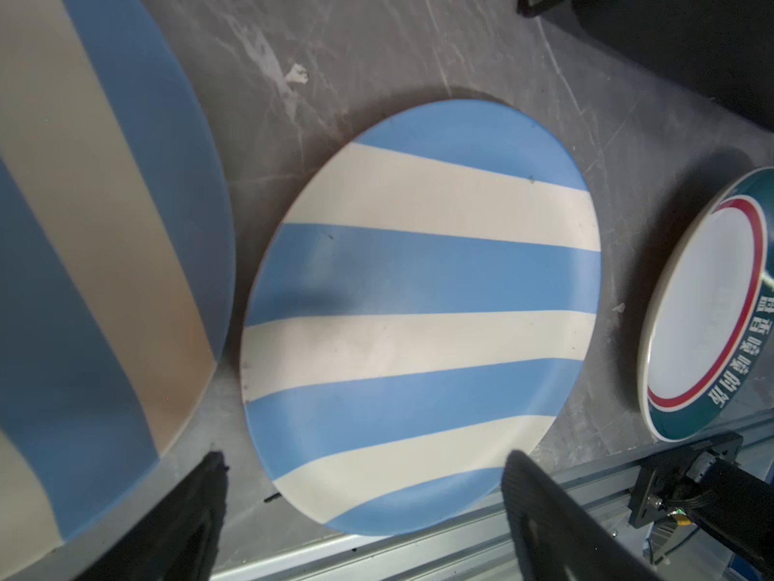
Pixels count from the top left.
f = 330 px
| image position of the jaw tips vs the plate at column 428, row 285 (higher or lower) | lower |
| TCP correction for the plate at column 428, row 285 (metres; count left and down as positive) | [-0.032, -0.017] |
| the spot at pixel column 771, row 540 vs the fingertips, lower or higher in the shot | lower |
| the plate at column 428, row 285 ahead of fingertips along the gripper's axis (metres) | 0.079 |
